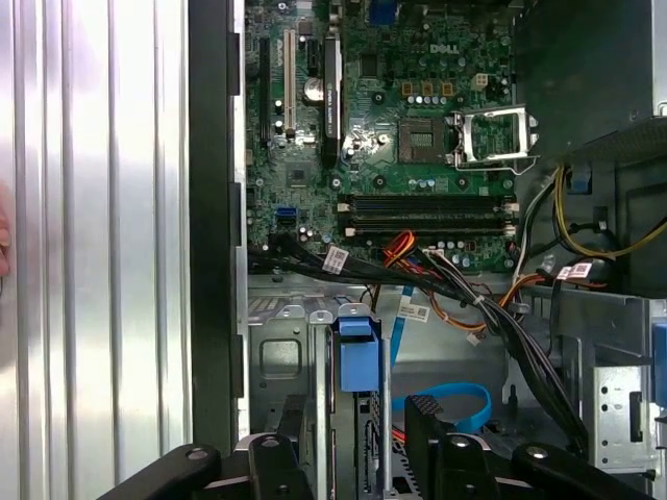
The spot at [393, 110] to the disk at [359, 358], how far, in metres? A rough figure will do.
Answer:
approx. 0.24 metres
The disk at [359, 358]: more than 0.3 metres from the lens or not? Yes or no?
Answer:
no
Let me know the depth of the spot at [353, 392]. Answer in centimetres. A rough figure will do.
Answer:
approx. 23 centimetres
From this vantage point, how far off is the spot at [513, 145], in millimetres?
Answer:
approx. 369 millimetres
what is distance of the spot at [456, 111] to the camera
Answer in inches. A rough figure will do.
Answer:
approx. 14 inches
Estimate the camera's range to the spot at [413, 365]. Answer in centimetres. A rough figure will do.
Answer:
approx. 39 centimetres
